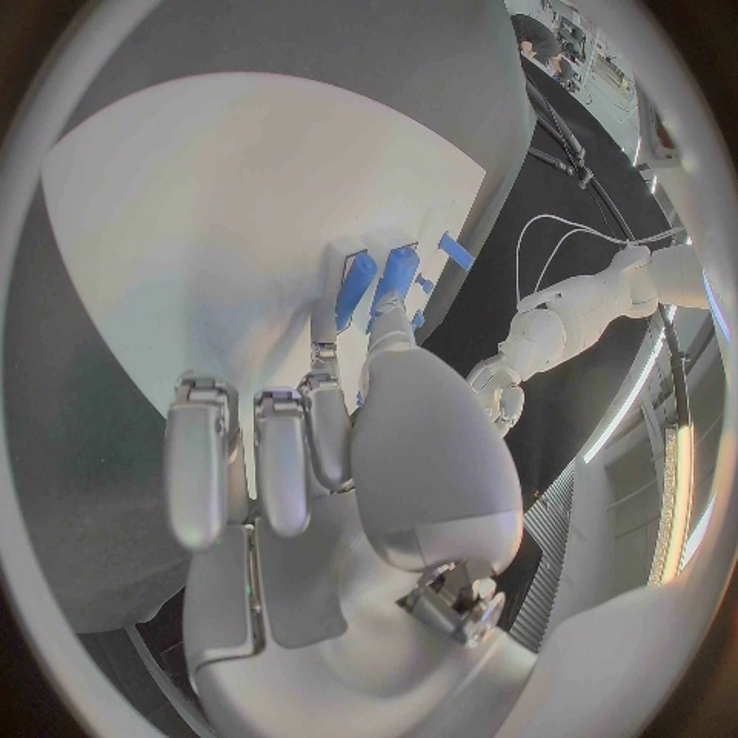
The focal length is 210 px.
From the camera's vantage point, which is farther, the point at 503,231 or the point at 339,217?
the point at 503,231

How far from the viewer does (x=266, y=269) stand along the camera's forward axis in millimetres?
85

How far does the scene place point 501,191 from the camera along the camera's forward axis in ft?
1.186

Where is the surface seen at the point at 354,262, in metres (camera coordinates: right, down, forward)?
(-0.004, -0.047, 0.110)

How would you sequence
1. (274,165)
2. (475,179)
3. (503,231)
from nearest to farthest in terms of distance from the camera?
(274,165)
(475,179)
(503,231)

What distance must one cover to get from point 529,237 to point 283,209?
728mm

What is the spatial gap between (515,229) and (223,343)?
2.485 feet

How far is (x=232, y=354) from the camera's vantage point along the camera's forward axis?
3.79 inches

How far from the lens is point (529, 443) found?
2.408ft

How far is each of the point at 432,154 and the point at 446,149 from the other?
0.92 inches

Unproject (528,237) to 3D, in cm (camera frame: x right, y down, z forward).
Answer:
(51.5, -32.3, 46.8)

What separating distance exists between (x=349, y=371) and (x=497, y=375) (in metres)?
0.265

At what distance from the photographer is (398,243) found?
13.1 centimetres

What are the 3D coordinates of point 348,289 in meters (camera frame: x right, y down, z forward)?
(-0.008, -0.037, 0.117)

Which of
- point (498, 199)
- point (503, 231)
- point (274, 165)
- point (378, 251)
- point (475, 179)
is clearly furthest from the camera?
point (503, 231)

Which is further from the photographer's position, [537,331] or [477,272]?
[477,272]

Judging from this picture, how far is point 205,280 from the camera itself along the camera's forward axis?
64mm

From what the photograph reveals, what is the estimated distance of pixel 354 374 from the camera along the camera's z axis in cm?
27.4

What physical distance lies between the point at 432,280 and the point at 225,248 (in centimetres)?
29.6

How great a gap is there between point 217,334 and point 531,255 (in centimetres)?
76.6

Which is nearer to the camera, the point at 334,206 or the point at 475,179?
the point at 334,206

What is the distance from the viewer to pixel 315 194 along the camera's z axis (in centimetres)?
8.0

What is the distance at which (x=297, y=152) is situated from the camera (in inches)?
2.43
